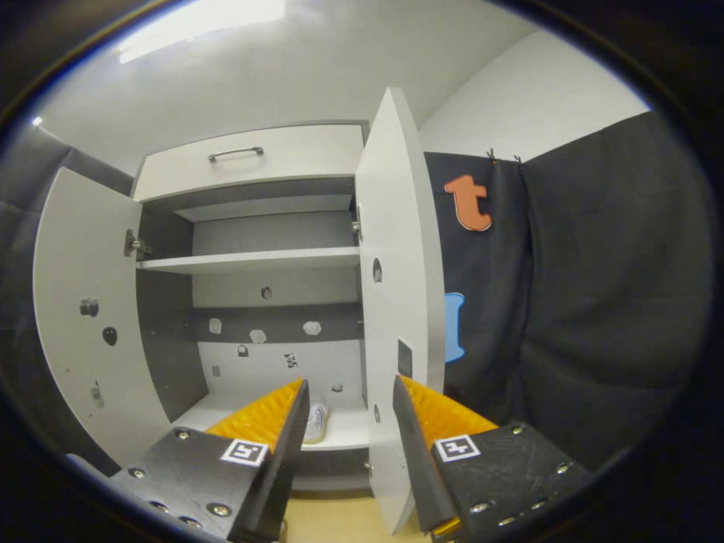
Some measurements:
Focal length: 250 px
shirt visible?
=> No.
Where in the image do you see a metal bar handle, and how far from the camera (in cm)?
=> (258,151), 40 centimetres
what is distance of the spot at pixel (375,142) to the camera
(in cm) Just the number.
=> 26
